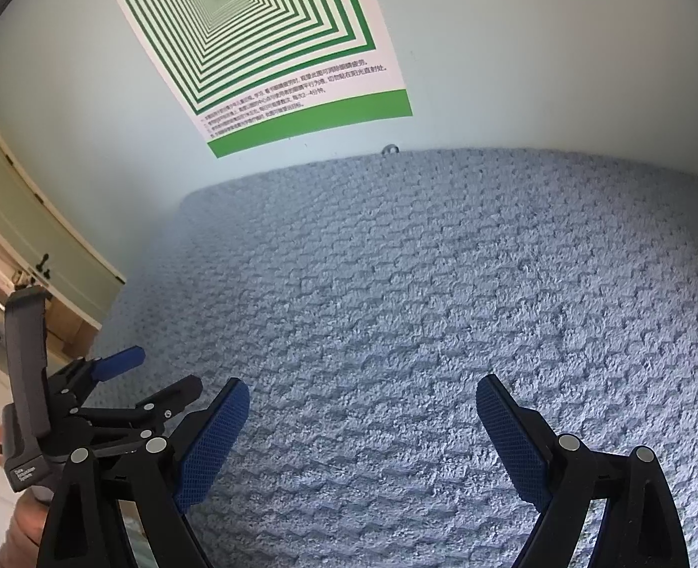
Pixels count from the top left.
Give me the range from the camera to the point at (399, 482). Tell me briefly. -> Depth: 21.2 centimetres.
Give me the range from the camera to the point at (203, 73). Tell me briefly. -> Depth: 45.2 centimetres.
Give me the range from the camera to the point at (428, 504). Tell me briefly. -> Depth: 19.3 centimetres.
